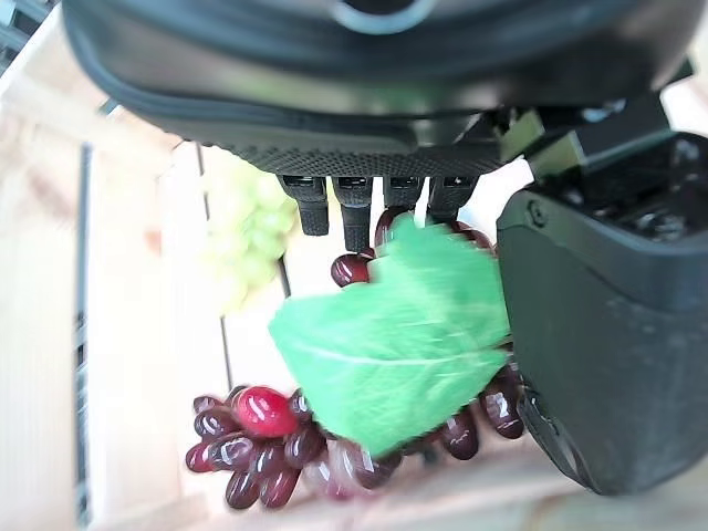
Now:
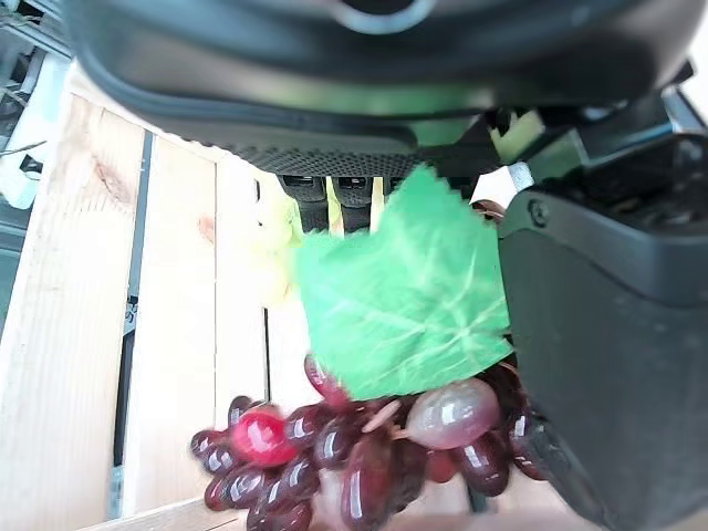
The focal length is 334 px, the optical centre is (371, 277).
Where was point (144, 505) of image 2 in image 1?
[114, 511]
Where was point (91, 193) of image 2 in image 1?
[28, 210]
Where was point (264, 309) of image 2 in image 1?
[221, 318]
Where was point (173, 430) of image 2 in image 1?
[134, 441]
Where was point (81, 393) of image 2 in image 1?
[36, 411]
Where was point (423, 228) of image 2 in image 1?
moved
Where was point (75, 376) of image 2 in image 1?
[29, 395]
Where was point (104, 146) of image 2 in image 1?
[40, 162]
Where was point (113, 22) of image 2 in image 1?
on the gripper
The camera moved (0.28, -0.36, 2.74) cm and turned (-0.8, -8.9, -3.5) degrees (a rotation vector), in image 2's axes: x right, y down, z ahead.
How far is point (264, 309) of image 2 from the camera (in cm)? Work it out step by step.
Match in image 1: (221, 318)
Lens distortion: small
With the camera's turn undone = (221, 318) rotated by (0.8, 8.9, 3.5) degrees = (278, 304)
Shift in x = 278 - 264 = 14 px
Pixels from centre = 278 - 371 = -93 px
Depth = (focal length * move right - pixels from centre * move ahead) / shift = (334 * 0.28 - (-93) * 2.74) / 14 = (93.52 - (-254.82)) / 14 = 348.34 / 14 = 24.9 cm
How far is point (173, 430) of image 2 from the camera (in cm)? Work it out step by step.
Match in image 1: (134, 441)
Lens distortion: small
With the camera's turn undone = (134, 441) rotated by (0.8, 8.9, 3.5) degrees = (198, 409)
Shift in x = 198 - 173 = 25 px
Pixels from centre = 198 - 371 = -173 px
Depth = (focal length * move right - pixels from centre * move ahead) / shift = (334 * 0.28 - (-173) * 2.74) / 25 = (93.52 - (-474.02)) / 25 = 567.54 / 25 = 22.7 cm
